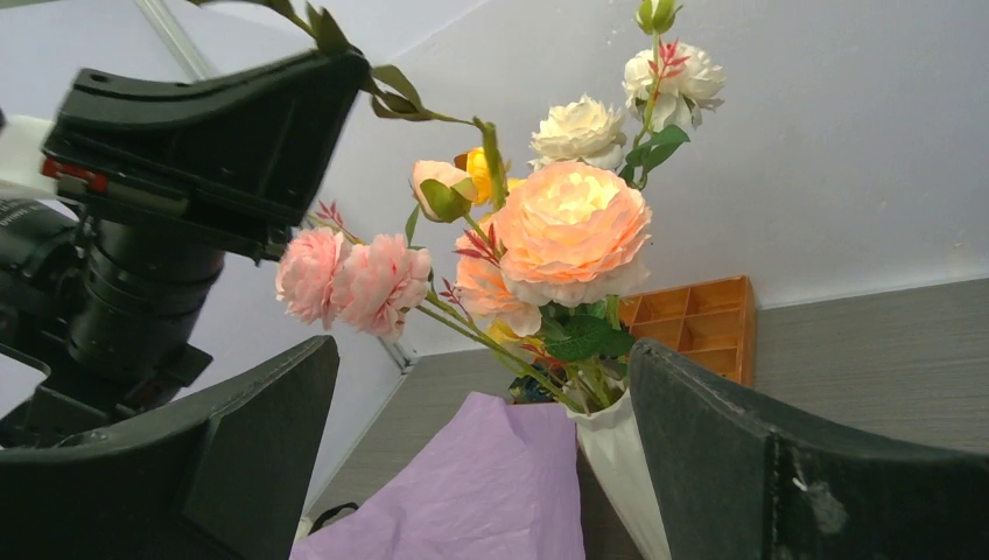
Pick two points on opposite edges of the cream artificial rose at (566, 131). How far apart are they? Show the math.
Actual size ≈ 5.7 cm
Edge pixels: (537, 132), (620, 131)
Apparent size = sqrt((620 - 537)^2 + (132 - 131)^2) = 83 px
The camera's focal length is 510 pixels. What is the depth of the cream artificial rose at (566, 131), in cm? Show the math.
Distance from the camera = focal length * actual size / apparent size = 510 * 5.7 / 83 = 35.0 cm
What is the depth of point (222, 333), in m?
0.94
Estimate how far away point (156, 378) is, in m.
0.28
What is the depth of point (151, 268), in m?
0.24
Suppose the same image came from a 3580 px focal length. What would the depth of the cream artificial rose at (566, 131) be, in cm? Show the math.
Distance from the camera = focal length * actual size / apparent size = 3580 * 5.7 / 83 = 245.9 cm
